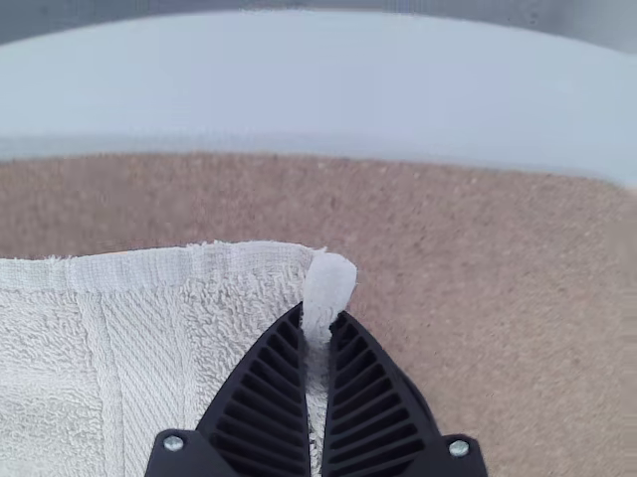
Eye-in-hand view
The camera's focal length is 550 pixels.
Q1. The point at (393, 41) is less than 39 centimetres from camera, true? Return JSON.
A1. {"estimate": true}

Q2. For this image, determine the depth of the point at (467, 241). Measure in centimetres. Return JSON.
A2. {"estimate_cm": 15.3}

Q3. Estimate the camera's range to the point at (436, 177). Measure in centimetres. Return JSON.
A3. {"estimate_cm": 15.7}

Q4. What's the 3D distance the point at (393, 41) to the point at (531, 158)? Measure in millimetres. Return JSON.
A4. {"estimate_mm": 64}

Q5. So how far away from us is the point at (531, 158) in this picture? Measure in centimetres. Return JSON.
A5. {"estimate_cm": 16.6}

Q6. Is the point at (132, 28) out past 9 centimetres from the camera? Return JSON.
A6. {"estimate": true}

